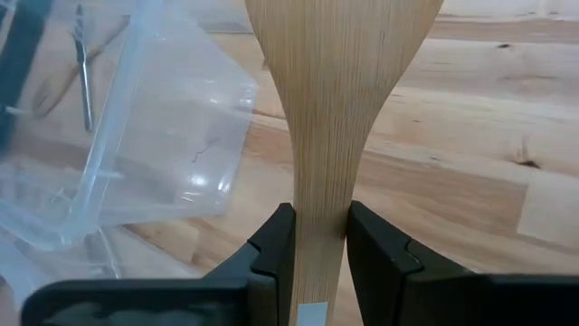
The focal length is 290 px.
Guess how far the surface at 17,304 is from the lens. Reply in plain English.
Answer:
The camera is 42.2 cm from the surface at 17,304.
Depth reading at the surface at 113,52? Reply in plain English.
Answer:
It's roughly 42.8 cm from the lens.
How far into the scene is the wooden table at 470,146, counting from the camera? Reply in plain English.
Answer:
Roughly 21.0 cm from the viewpoint.
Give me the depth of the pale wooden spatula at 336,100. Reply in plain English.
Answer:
Roughly 8.4 cm.
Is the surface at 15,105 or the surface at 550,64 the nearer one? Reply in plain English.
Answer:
The closer one is the surface at 550,64.
